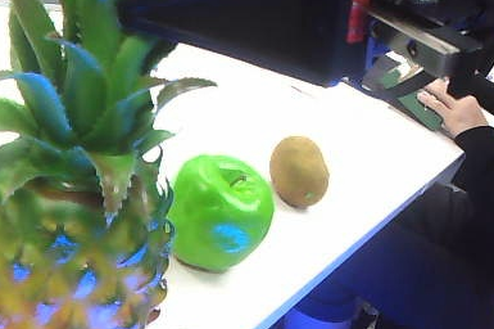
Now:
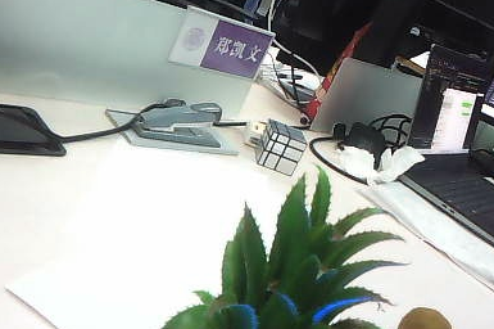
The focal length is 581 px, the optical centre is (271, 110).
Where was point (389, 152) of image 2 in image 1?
hidden
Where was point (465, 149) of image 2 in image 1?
hidden
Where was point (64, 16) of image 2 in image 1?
out of view
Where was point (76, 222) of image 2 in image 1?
out of view
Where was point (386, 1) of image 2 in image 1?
out of view
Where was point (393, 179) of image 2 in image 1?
hidden
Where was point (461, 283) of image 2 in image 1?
[325, 119]
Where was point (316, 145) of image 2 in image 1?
hidden
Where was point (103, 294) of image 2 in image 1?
out of view
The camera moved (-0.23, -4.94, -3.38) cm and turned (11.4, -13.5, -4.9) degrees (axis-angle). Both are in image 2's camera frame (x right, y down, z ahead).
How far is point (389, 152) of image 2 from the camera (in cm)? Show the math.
Same point in image 1: hidden, so can't triangulate
Depth: about 108.1 cm
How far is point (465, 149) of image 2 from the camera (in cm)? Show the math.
Same point in image 1: hidden, so can't triangulate
Depth: about 123.4 cm
